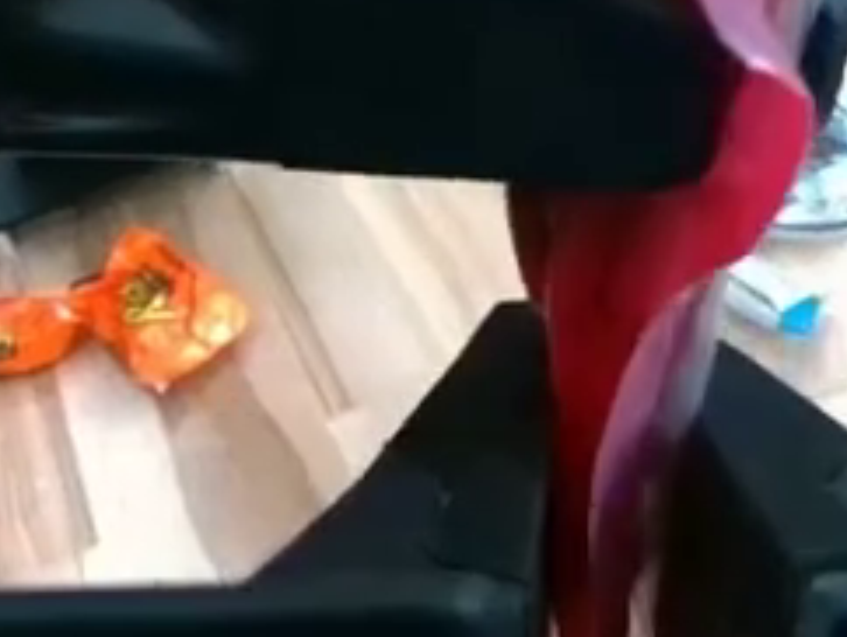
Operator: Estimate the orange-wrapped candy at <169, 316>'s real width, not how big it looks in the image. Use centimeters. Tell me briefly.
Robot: Around 4.5cm, I'd say.
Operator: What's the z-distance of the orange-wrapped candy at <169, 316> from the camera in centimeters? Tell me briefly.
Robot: Around 43.9cm.
